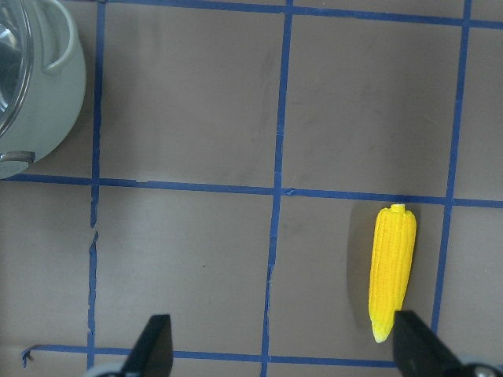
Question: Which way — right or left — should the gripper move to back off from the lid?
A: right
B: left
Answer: A

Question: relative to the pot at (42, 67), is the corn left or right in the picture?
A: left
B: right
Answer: B

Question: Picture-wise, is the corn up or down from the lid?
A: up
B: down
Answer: B

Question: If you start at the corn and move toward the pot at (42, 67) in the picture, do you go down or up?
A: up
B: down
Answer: A

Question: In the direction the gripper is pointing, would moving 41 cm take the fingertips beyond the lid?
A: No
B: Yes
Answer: B

